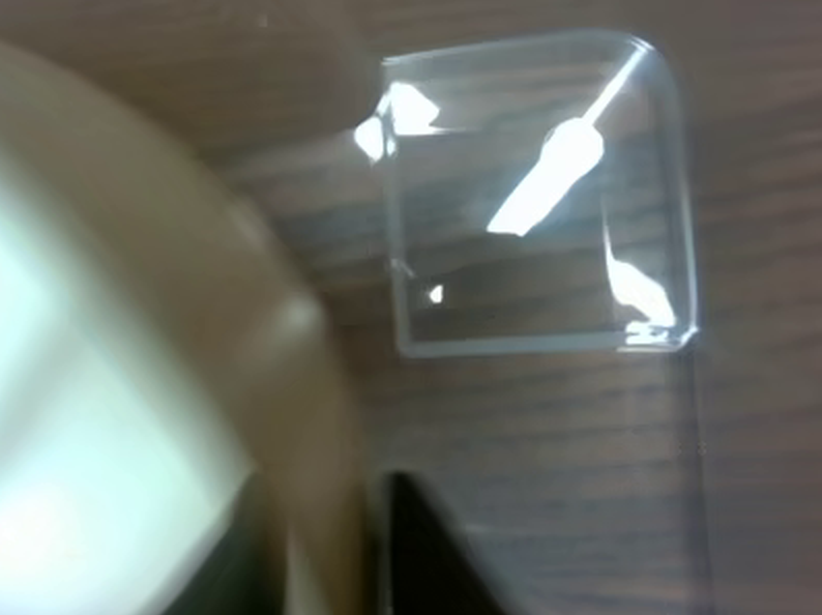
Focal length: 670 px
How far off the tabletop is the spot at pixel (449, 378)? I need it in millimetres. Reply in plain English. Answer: The spot at pixel (449, 378) is 0 mm above the tabletop.
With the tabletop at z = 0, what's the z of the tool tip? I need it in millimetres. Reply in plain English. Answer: The tool tip's height over the tabletop is 81 mm.
